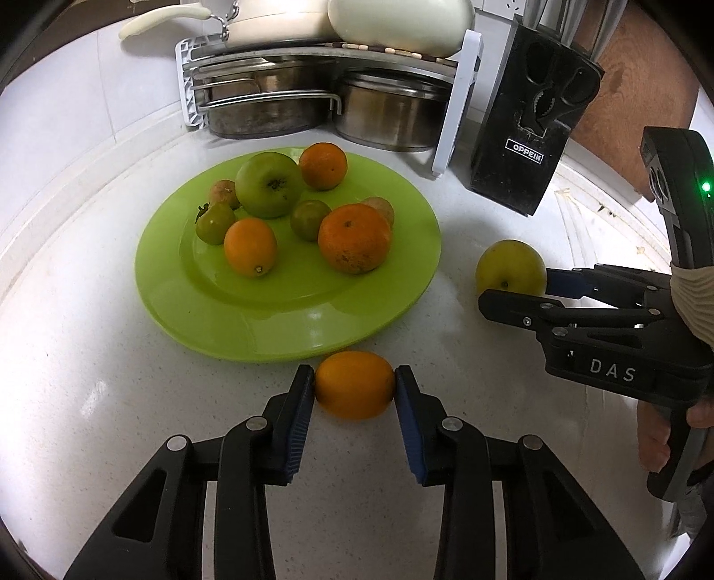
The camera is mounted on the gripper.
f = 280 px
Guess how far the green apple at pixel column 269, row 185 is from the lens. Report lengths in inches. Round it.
It's about 7 in away.
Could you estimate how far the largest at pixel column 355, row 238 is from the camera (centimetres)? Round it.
The largest at pixel column 355, row 238 sits about 15 cm away.
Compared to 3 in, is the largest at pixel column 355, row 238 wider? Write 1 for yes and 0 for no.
0
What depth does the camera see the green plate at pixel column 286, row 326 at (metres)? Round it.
The depth is 0.13 m.
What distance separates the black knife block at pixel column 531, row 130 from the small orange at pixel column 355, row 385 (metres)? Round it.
roughly 0.28 m
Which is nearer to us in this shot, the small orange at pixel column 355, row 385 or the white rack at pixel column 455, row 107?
The small orange, it seems.
